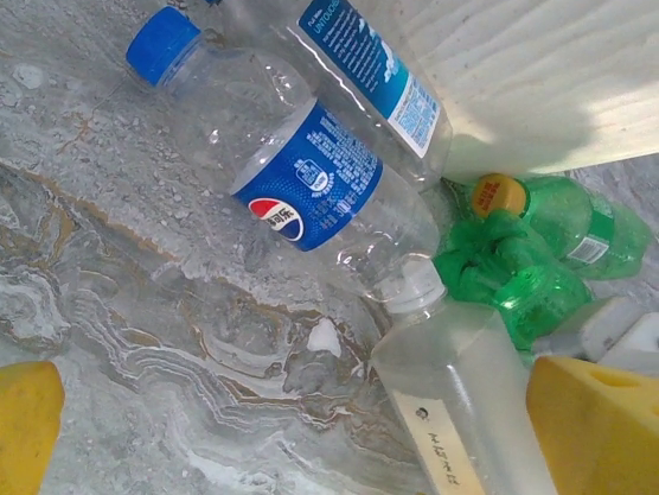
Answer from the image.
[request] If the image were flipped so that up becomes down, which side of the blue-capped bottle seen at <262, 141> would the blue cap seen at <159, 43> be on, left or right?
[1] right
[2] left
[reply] 2
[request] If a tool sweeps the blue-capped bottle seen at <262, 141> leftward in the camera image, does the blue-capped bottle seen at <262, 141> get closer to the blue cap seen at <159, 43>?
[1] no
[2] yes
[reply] 2
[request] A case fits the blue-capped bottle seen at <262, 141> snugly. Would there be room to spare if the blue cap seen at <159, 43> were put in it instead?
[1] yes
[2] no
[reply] 1
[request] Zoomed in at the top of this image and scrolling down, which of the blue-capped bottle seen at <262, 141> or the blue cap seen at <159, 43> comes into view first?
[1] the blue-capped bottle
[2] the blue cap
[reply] 2
